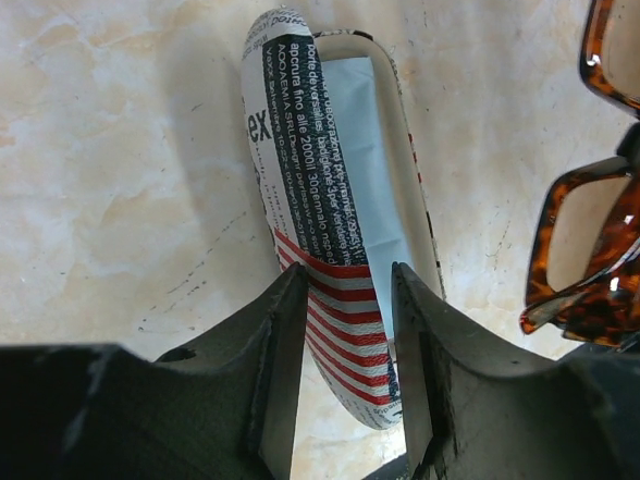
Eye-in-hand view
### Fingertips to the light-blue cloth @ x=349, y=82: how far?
3.7 in

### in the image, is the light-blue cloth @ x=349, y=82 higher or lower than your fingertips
higher

